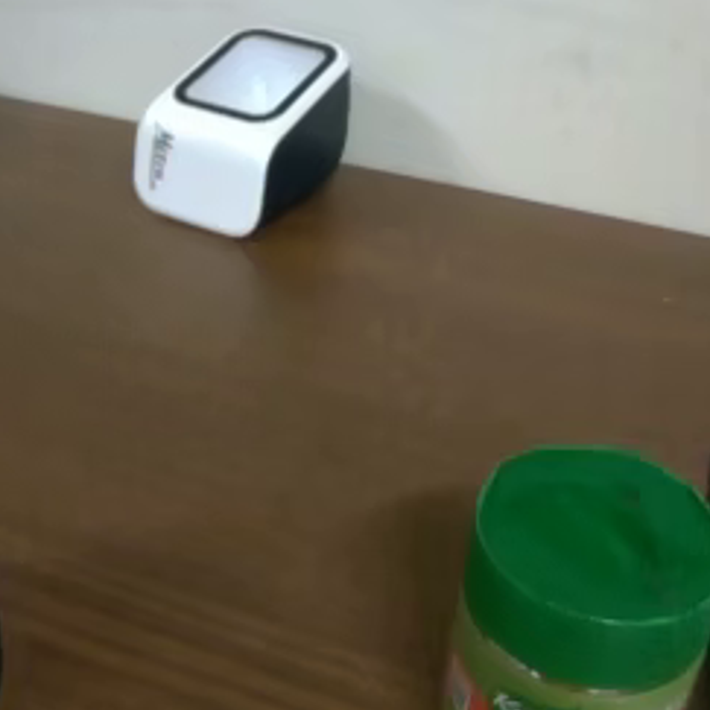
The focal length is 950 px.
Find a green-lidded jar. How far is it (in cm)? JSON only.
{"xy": [600, 544], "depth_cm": 23.6}
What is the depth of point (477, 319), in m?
0.500
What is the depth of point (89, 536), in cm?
33.8
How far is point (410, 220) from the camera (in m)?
0.597
